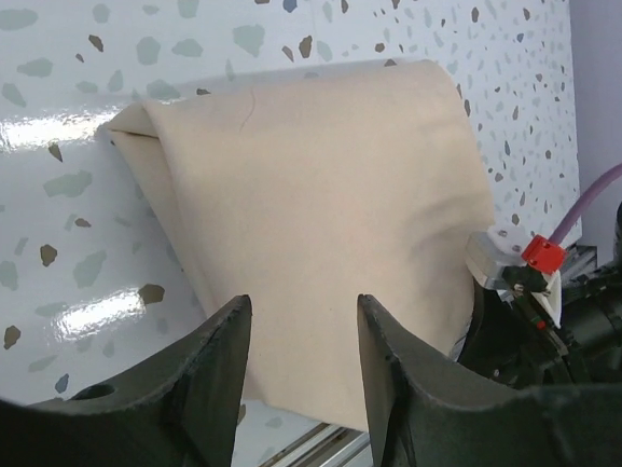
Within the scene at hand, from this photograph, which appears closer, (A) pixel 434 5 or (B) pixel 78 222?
(B) pixel 78 222

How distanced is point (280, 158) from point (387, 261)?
0.114 metres

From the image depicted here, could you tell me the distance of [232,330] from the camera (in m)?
0.113

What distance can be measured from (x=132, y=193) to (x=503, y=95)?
479mm

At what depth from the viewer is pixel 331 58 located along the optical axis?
1.191ft

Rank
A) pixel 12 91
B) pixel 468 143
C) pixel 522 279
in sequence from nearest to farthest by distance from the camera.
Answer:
pixel 12 91 < pixel 522 279 < pixel 468 143

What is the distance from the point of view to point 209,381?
9.0 centimetres

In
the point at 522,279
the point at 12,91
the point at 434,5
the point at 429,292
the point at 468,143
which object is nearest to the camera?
the point at 12,91

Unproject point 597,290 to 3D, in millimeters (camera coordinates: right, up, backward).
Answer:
(218, -43, -307)

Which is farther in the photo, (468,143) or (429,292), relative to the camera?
(468,143)

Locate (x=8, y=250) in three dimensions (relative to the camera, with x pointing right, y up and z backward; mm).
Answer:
(-168, -10, -237)

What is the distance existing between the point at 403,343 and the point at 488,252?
8.39 inches

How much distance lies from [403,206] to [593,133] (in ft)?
1.869

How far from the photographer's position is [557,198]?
65.4 cm

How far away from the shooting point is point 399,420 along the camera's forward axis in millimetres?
73

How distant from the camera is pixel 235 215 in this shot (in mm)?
230

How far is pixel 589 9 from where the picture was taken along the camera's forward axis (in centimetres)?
64.0

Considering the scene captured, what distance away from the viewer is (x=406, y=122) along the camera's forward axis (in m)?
0.319

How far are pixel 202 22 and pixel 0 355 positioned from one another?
9.53 inches

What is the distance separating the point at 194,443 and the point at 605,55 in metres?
0.814

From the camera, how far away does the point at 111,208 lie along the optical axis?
268 mm

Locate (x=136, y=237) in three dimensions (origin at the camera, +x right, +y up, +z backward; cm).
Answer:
(-11.4, -0.3, -27.8)
